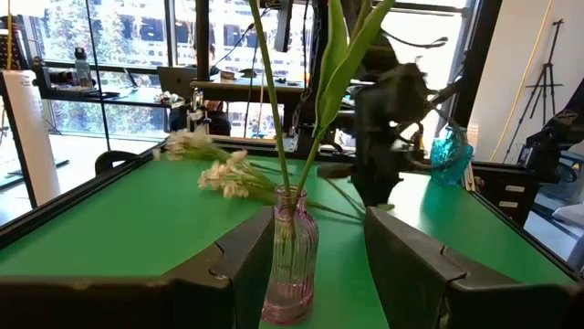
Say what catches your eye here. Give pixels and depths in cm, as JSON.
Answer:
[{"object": "vase", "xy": [292, 265], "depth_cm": 25.1}]

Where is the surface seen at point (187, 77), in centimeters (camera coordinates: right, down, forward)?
(-70.0, -58.9, 192.3)

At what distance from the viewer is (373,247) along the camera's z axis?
0.10 m

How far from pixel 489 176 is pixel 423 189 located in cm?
22.2

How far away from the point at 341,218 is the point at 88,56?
2402mm

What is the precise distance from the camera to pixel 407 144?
17.04 inches

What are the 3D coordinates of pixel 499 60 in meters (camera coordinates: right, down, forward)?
(2.135, -1.111, 3.044)

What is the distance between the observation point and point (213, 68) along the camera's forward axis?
1.15 metres

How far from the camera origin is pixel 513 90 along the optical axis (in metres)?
3.12

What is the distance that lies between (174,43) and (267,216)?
3.41 m

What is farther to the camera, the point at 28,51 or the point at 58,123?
the point at 58,123

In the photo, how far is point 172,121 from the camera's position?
209.1 cm

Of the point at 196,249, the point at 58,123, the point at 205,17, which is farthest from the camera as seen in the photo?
the point at 58,123

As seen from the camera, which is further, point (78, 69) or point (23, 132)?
point (78, 69)

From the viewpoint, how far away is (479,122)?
320.8 cm

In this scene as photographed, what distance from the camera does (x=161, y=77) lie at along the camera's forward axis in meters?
1.98

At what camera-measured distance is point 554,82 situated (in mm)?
3125

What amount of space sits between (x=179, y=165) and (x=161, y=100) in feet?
4.61
